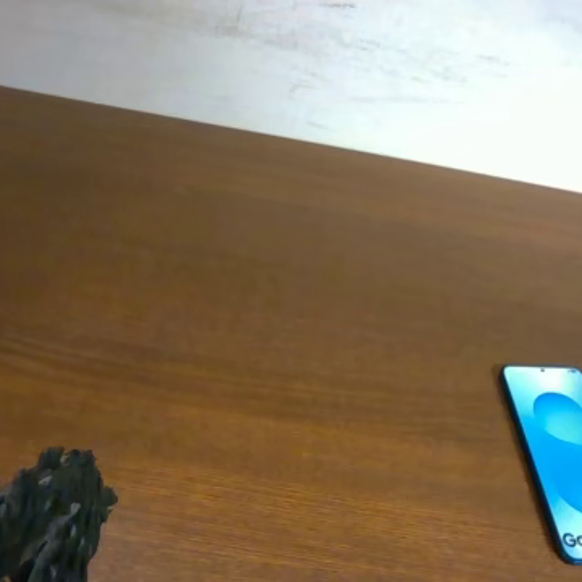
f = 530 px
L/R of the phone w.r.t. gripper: Right
